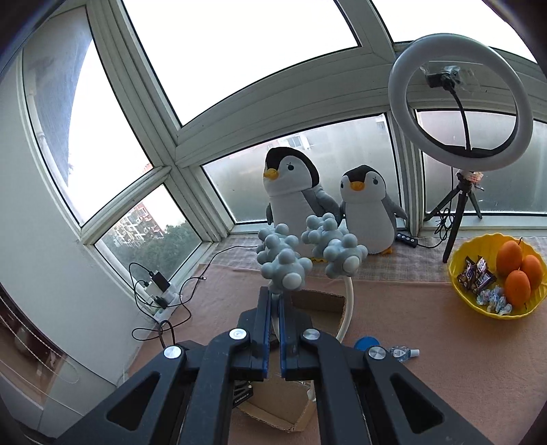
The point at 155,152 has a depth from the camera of 0.624m.
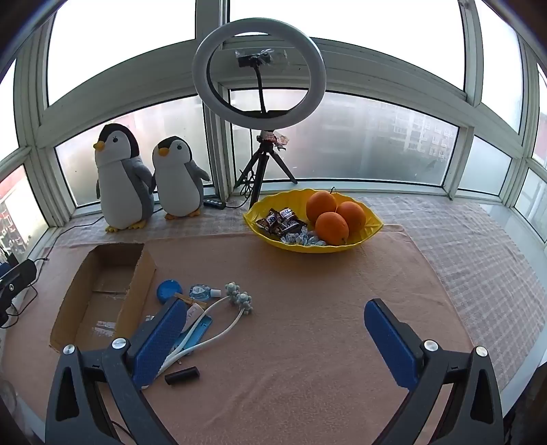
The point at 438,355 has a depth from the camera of 0.054m.
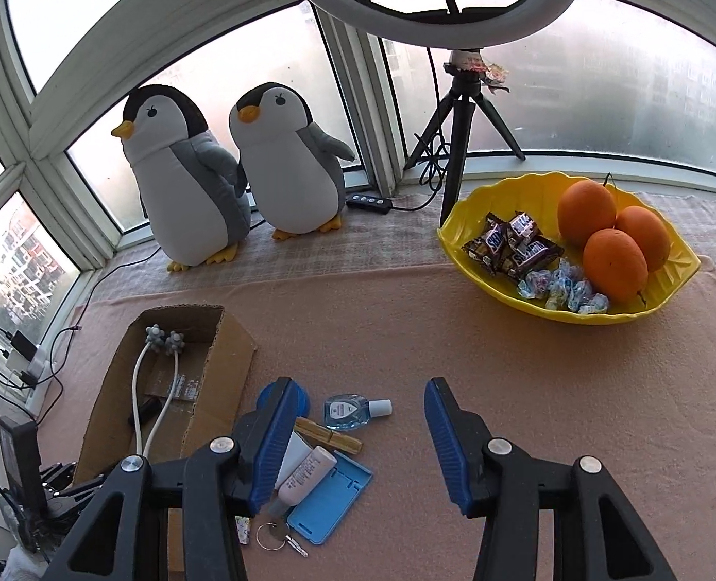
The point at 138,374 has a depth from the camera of 0.316m.
